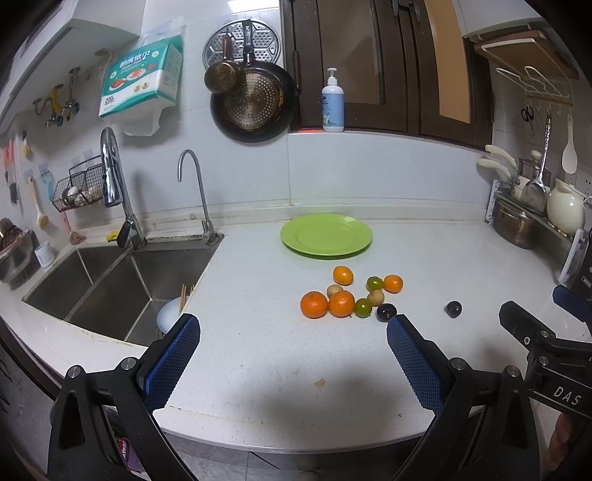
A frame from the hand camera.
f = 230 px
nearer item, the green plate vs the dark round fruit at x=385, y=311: dark round fruit
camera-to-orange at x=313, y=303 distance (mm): 317
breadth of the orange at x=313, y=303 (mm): 40
